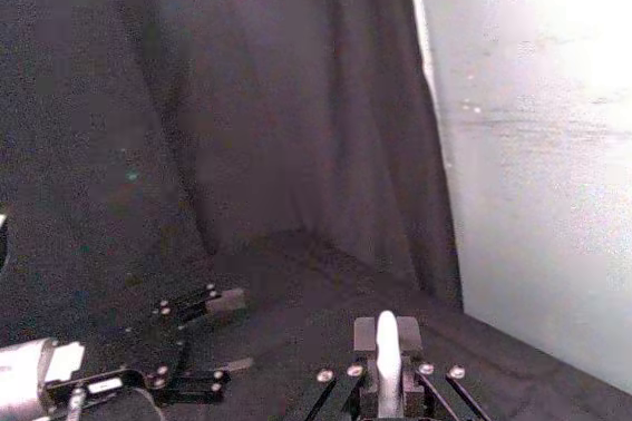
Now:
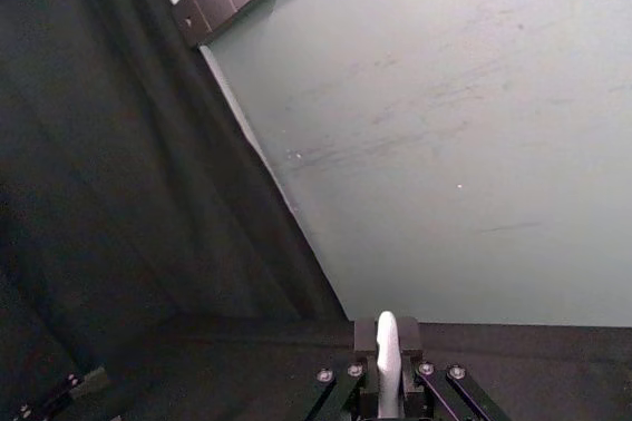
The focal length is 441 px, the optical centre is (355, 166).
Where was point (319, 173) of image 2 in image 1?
[494, 137]
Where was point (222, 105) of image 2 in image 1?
[411, 28]
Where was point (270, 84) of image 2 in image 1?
[475, 18]
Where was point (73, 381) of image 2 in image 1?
[211, 292]
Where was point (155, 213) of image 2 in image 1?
[309, 123]
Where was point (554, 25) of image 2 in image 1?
out of view
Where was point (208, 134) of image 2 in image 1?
[387, 56]
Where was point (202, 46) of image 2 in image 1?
out of view
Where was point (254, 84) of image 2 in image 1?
[456, 14]
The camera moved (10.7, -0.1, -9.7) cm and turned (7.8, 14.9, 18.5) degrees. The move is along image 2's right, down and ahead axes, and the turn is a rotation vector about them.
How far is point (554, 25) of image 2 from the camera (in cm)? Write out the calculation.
Same point in image 1: out of view, so can't triangulate
Estimated depth ≈ 58.3 cm
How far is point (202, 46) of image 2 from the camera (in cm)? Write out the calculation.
Same point in image 1: out of view, so can't triangulate
Estimated depth ≈ 93.6 cm
